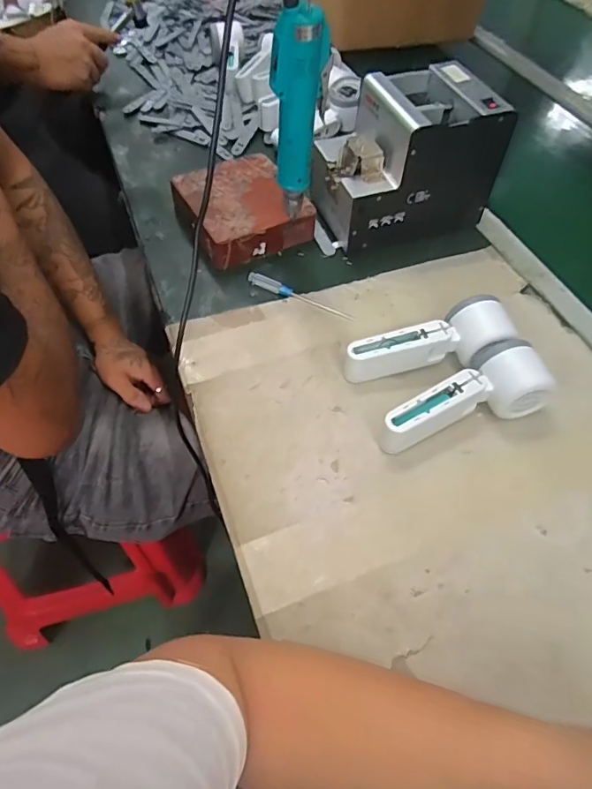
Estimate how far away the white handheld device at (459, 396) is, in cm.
44.7
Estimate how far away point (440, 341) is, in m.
0.462
